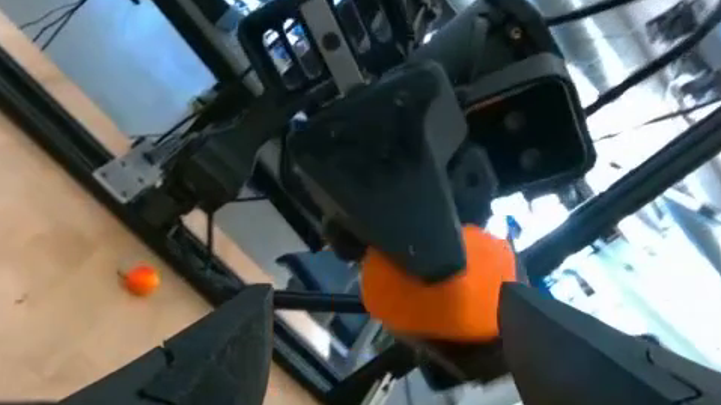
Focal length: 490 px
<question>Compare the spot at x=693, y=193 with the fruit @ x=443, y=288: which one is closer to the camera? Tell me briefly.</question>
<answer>Of the spot at x=693, y=193 and the fruit @ x=443, y=288, the shallower in depth is the fruit @ x=443, y=288.</answer>
